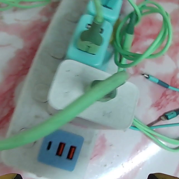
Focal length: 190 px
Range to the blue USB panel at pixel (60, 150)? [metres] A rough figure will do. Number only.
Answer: 0.16
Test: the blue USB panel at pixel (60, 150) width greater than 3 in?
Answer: No
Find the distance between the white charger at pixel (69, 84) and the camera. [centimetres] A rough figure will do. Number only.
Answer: 11
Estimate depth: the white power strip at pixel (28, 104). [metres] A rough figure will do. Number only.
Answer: 0.16
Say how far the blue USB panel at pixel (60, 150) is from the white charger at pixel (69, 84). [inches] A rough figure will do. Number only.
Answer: 3
